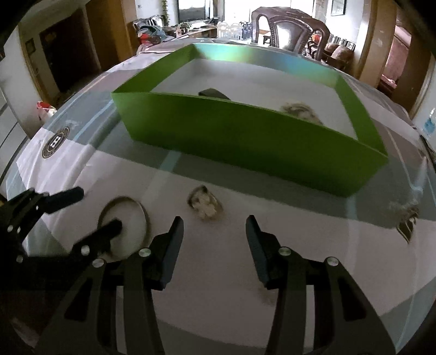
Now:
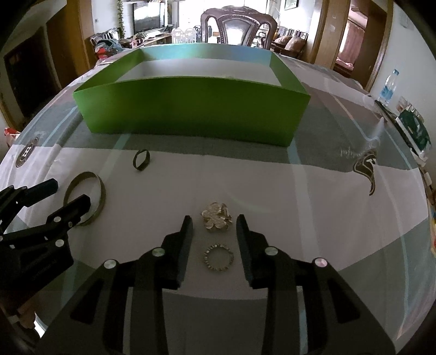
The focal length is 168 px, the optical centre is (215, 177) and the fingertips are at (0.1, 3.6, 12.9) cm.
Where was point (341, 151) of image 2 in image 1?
[390, 202]
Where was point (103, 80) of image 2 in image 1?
[148, 79]
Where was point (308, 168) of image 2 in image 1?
[361, 226]
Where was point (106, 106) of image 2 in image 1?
[151, 117]
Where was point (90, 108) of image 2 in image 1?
[131, 113]
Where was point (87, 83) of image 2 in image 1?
[128, 83]
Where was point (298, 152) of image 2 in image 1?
[356, 207]
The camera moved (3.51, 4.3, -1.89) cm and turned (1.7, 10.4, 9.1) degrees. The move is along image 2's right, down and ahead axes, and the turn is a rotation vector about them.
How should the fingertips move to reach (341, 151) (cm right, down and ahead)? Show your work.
Match in image 1: (390, 202)
Lens distortion: too large to triangulate
Estimated depth ~ 19.7 cm
Right of the camera ~ 18.8 cm
Down from the camera ~ -3.9 cm
Offset = (right, down, depth) - fingertips = (18.8, -3.9, 19.7) - (0.1, 3.6, 12.9) = (18.7, -7.5, 6.8) cm
Would the fingertips close on that exact spot? no
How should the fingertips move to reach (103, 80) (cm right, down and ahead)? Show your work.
Match in image 1: (148, 79)
Lens distortion: too large to triangulate
Estimated depth ~ 18.6 cm
Right of the camera ~ -17.5 cm
Down from the camera ~ -15.1 cm
Offset = (right, down, depth) - fingertips = (-17.5, -15.1, 18.6) - (0.1, 3.6, 12.9) = (-17.6, -18.7, 5.7) cm
Would the fingertips close on that exact spot? no
